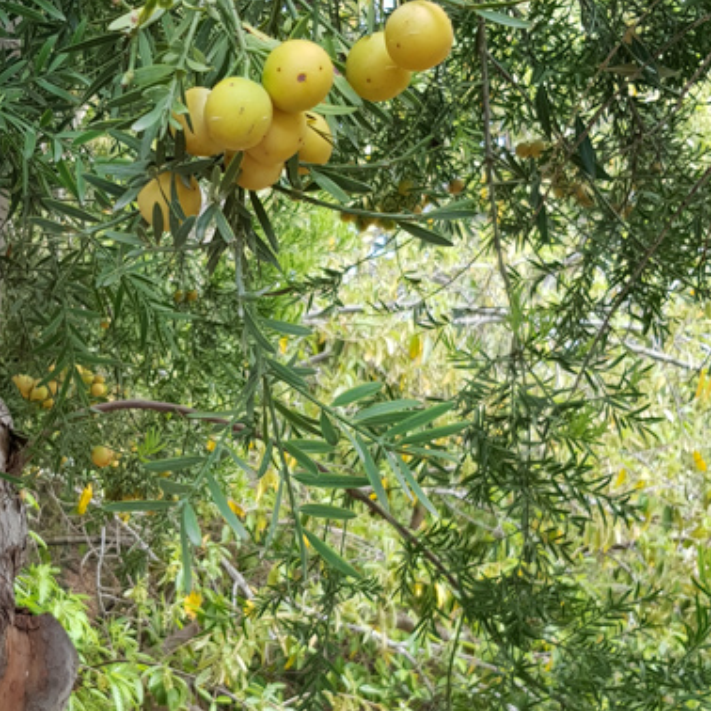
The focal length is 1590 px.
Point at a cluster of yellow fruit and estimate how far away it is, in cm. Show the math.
Location: (292, 104)
Edges: (138, 198), (446, 17)
Apparent size = √((446 - 138)² + (198 - 17)²) = 357 px
Physical size ≈ 12.4 cm
Depth = focal length · physical size / apparent size = 1590 · 12.4 / 357 = 55.2 cm
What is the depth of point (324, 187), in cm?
57.5
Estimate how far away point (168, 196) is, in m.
0.580
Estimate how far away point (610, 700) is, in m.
1.032
